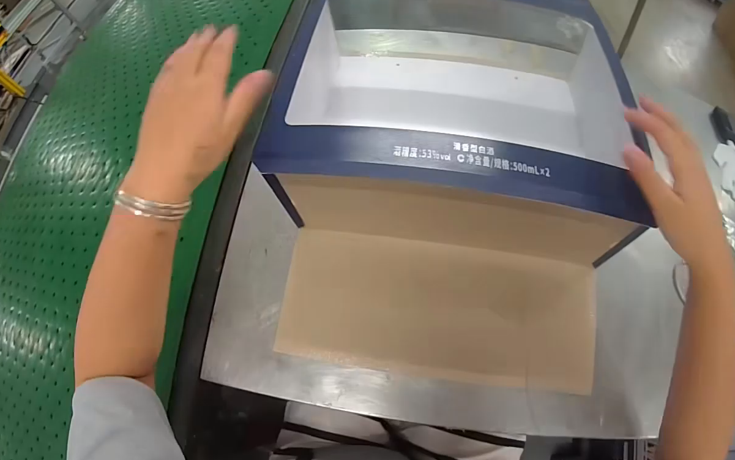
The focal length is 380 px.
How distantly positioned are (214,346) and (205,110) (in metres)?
0.301

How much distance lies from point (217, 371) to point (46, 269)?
0.444 meters

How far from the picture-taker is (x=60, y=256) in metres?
0.516

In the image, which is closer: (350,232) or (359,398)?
(359,398)

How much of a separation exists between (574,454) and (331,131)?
105.1 cm

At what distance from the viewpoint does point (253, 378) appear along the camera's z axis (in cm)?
40.3

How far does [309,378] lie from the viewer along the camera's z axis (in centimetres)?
40.1

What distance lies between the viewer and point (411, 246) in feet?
1.493

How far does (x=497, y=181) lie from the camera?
318 mm

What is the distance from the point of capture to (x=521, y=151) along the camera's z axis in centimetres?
31.8

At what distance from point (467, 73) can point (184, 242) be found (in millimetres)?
500

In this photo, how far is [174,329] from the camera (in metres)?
0.430

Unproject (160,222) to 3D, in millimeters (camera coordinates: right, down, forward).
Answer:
(-162, -11, 264)

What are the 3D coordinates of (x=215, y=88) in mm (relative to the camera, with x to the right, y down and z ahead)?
(-114, -115, 264)

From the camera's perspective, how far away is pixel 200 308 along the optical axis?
447 mm

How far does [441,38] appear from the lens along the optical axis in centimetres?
62.9

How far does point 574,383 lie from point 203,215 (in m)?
0.533

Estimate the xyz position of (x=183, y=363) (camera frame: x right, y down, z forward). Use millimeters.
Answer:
(-234, 165, 414)

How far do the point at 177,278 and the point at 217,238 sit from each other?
0.259 ft
